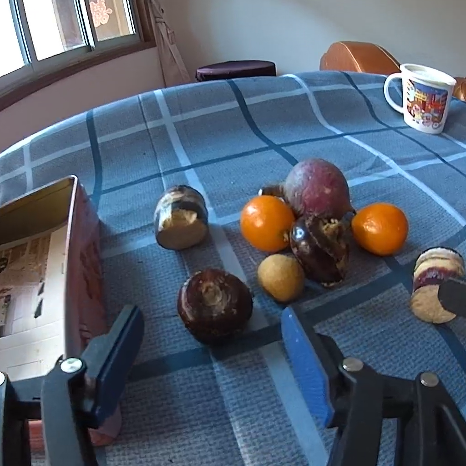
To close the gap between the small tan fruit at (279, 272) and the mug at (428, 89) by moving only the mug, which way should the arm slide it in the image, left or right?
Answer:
left
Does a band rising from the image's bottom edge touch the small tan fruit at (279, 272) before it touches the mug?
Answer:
yes
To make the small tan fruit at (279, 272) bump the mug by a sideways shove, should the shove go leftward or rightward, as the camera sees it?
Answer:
rightward
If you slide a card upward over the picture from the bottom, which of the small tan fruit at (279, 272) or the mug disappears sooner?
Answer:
the small tan fruit
